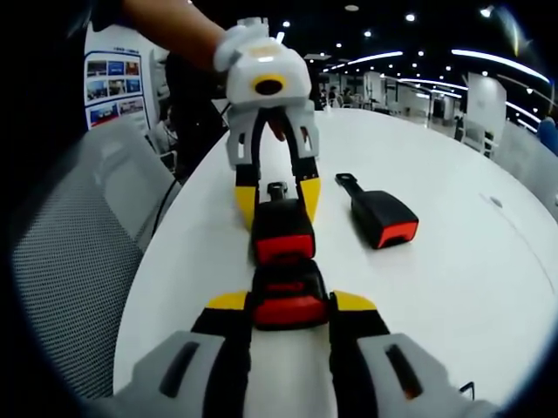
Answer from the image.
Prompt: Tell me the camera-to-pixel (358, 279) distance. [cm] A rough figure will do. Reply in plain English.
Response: Looks like 14 centimeters.

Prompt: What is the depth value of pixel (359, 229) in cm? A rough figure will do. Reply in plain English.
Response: It's about 18 centimeters away.

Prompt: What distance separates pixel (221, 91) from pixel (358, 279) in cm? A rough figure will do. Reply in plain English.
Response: Roughly 114 centimeters in a straight line.

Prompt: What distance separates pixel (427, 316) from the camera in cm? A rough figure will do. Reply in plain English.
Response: It's about 9 centimeters away.

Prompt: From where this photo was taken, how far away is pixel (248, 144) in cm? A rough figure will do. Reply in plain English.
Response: Close to 17 centimeters.

